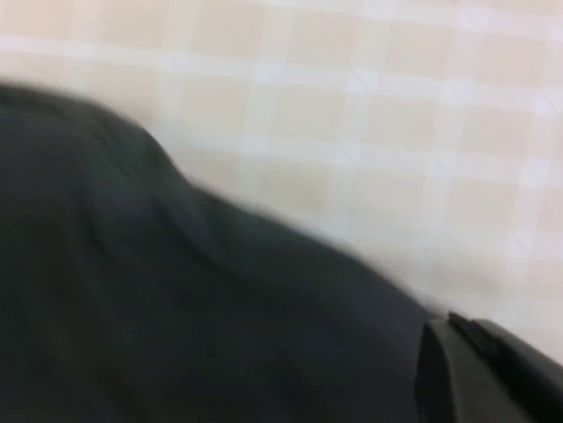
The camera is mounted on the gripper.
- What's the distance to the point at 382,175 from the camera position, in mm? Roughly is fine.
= 254
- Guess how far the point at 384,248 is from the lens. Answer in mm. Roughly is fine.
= 256
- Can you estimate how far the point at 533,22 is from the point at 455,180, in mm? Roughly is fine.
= 79
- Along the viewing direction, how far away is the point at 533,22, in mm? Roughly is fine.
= 249
